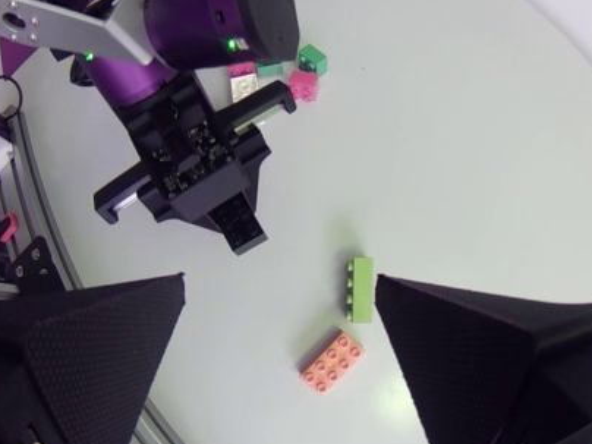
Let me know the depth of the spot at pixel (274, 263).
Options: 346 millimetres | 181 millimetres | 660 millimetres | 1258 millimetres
346 millimetres

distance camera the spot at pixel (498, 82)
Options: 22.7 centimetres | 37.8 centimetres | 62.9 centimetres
37.8 centimetres

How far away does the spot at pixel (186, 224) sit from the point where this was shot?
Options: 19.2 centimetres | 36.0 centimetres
36.0 centimetres

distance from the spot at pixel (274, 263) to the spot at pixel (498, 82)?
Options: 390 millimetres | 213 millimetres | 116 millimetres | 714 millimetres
390 millimetres

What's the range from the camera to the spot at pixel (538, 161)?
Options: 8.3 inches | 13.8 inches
13.8 inches

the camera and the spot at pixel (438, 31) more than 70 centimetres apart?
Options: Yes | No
No

